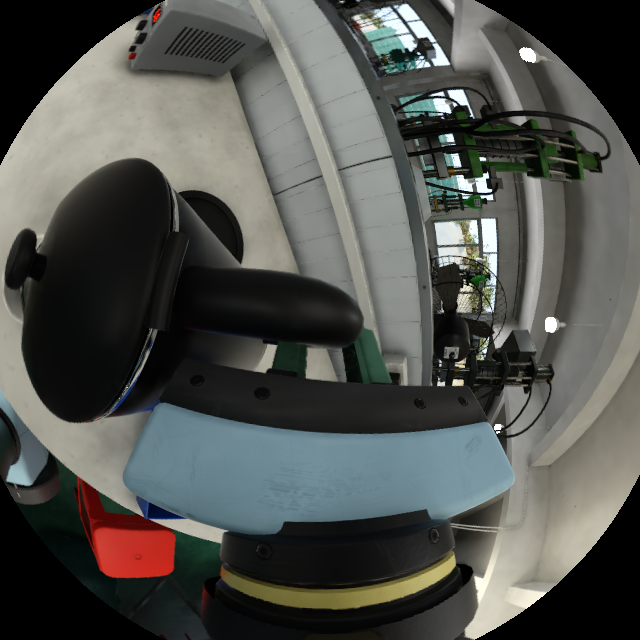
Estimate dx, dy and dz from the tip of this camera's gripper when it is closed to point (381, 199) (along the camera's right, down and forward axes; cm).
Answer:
(11.6, -22.9, 20.5)

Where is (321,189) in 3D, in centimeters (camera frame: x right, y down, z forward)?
(0.3, -27.7, 39.6)

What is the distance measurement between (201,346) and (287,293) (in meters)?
0.053

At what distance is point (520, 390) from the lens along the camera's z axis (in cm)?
297.2

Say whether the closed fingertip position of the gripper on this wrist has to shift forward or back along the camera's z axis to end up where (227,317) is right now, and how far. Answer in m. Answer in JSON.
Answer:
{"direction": "back", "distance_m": 0.092}

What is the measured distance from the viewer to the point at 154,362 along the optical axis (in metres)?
0.056

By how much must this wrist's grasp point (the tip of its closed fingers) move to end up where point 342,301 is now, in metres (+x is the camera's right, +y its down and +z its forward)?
(0.004, -0.002, -0.080)

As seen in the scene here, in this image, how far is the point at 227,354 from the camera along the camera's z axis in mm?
120

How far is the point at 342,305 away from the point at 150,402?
89 mm

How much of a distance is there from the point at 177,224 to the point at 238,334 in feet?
0.145

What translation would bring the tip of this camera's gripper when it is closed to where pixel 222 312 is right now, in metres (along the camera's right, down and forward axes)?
(-0.033, 0.002, -0.092)

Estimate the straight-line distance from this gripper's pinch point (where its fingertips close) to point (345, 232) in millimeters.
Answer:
316

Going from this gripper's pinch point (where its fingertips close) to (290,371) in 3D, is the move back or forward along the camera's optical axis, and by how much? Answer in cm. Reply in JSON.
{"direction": "back", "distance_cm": 7.3}

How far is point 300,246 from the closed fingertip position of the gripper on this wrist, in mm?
397

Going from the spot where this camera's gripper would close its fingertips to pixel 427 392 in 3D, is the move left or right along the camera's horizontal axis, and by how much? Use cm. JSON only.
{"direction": "right", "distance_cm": 3.5}

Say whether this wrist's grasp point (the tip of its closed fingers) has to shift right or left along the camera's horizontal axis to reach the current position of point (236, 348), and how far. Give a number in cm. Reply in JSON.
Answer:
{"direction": "left", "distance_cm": 5.8}

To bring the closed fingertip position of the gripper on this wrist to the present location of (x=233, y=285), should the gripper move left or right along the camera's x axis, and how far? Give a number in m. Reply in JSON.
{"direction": "left", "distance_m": 0.030}

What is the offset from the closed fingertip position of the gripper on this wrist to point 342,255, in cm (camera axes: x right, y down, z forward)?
(4.7, -14.2, 31.5)

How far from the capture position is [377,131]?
0.904 feet

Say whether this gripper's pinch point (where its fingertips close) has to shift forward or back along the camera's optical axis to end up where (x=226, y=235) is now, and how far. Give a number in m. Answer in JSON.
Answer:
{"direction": "forward", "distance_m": 0.177}
